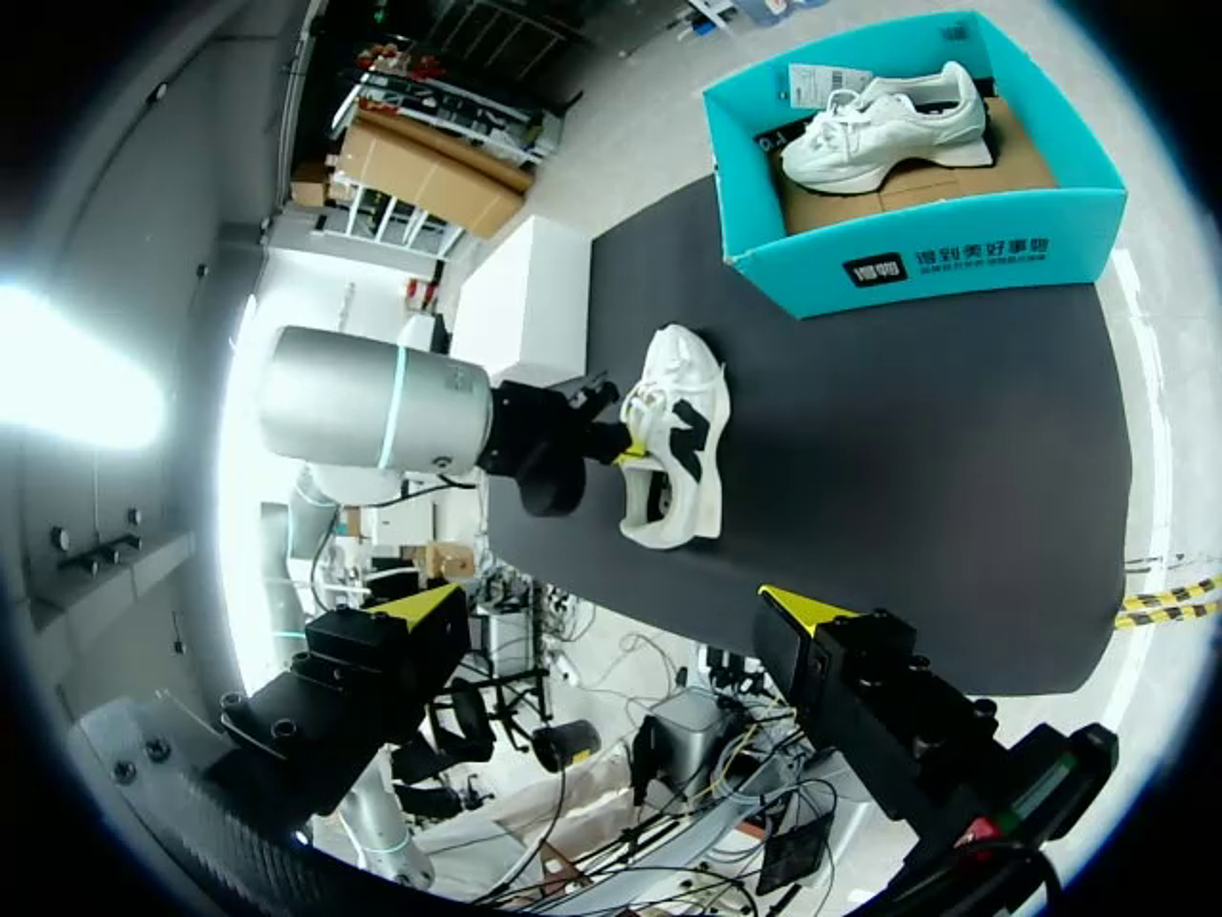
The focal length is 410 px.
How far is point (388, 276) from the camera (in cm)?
423.5
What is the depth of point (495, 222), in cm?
322.0
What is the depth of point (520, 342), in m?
0.638
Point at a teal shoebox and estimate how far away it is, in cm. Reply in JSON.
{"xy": [930, 239], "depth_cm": 21.5}
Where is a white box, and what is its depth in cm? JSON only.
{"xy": [524, 304], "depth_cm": 64.4}
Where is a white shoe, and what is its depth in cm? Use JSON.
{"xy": [676, 411], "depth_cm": 47.2}
